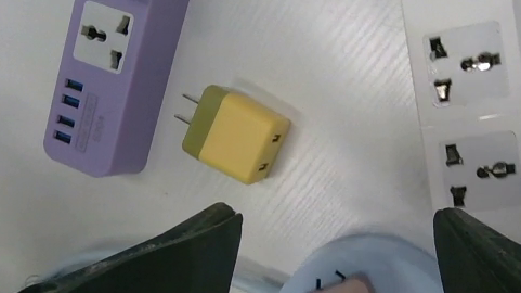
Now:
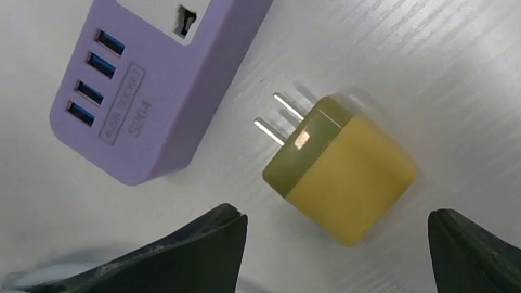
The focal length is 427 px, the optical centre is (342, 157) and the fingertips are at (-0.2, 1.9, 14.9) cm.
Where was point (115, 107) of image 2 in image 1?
[82, 126]
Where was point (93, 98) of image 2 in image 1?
[68, 124]
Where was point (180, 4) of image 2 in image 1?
[112, 50]
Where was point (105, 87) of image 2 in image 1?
[75, 114]
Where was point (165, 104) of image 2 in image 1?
[112, 115]
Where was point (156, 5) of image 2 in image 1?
[98, 54]
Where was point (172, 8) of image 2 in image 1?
[107, 53]
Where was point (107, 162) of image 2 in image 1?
[83, 165]
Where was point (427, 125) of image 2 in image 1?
[291, 93]
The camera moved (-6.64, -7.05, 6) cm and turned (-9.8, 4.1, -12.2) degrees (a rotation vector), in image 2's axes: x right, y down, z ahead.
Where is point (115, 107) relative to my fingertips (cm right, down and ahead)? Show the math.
In image 1: (82, 126)
Lens distortion: small
With the camera's turn undone = (82, 126) rotated by (9.8, -4.1, 12.2) degrees = (48, -15)
Disparity in y = -15 - 107 = -122 px
Pixels from centre = -15 - 157 = -172 px
Depth = (focal length * move down - pixels from centre * move ahead) / disparity = (427 * (-7.05) - (-172) * 6) / (-122) = (-3010.35 - (-1032)) / (-122) = -1978.35 / (-122) = 16.2 cm
Right of the camera = (x - centre x) * depth / focal length = (115 - 342) * 16.2 / 427 = -8.6 cm
Down from the camera = (y - centre y) * depth / focal length = (107 - 157) * 16.2 / 427 = -1.9 cm
From the fingertips = (right, down, depth) - fingertips = (-8.6, -1.9, 16.2) - (-0.2, 1.9, 14.9) = (-8.4, -3.8, 1.3) cm
Between the fingers? no
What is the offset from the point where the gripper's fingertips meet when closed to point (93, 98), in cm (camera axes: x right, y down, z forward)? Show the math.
In image 1: (68, 124)
Lens distortion: small
With the camera's turn undone = (68, 124) rotated by (9.8, -4.1, 12.2) degrees = (33, -21)
Disparity in y = -21 - 98 = -119 px
Pixels from centre = -21 - 157 = -178 px
Depth = (focal length * move down - pixels from centre * move ahead) / disparity = (427 * (-7.05) - (-178) * 6) / (-119) = (-3010.35 - (-1068)) / (-119) = -1942.35 / (-119) = 16.3 cm
Right of the camera = (x - centre x) * depth / focal length = (93 - 342) * 16.3 / 427 = -9.5 cm
Down from the camera = (y - centre y) * depth / focal length = (98 - 157) * 16.3 / 427 = -2.3 cm
From the fingertips = (right, down, depth) - fingertips = (-9.5, -2.3, 16.3) - (-0.2, 1.9, 14.9) = (-9.3, -4.2, 1.4) cm
Between the fingers? no
